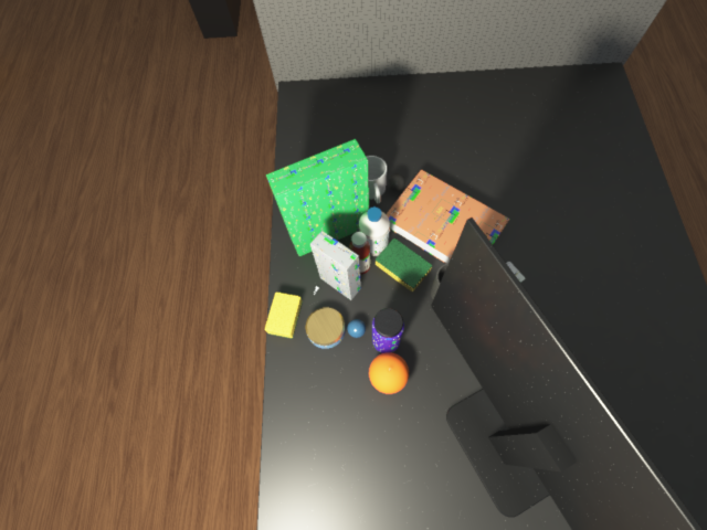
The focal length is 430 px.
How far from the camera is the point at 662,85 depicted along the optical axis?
2023 mm

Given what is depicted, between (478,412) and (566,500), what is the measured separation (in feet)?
0.700

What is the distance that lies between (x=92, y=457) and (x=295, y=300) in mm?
1113

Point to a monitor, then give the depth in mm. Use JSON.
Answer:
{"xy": [541, 407], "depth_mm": 606}

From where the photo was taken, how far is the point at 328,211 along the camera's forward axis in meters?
0.905

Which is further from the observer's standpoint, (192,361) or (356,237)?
(192,361)

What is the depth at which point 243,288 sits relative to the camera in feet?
5.593

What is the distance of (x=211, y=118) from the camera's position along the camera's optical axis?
205.5 cm

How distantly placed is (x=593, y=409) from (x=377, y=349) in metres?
0.492

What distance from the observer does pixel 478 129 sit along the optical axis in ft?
3.779

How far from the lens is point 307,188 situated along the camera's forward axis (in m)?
0.800

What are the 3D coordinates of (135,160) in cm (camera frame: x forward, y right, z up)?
(197.5, -100.8, 48.2)

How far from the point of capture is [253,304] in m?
1.678

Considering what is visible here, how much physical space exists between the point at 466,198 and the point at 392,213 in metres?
0.183

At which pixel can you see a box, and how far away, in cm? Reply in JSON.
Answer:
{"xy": [323, 194], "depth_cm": 84.2}

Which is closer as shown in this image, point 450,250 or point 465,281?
point 465,281

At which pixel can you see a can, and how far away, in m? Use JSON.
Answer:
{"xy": [325, 328], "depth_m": 0.918}

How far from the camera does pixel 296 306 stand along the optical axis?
94.0 centimetres

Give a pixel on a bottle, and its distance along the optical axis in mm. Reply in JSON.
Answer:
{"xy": [361, 250], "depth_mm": 895}

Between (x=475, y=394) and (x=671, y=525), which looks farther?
(x=475, y=394)

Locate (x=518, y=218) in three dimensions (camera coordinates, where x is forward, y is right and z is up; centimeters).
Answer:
(104.3, 40.3, 11.5)
